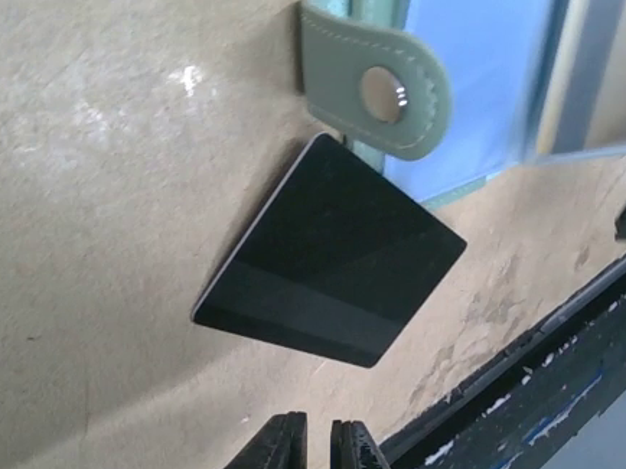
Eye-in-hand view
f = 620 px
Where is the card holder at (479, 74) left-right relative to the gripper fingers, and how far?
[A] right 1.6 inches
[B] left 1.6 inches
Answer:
A
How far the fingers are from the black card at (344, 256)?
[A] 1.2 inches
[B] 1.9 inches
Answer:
B
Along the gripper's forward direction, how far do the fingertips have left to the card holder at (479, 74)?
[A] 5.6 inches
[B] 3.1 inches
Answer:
B
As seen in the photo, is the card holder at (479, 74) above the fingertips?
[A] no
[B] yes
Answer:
B
